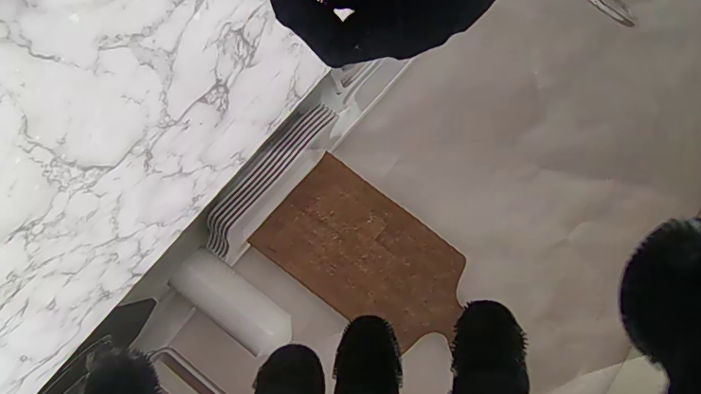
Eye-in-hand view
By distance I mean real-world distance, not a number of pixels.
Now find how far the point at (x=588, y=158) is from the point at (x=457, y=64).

approximately 23.7 centimeters

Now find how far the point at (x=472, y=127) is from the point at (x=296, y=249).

approximately 30.7 centimeters

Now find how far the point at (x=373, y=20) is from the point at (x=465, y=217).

approximately 47.9 centimeters

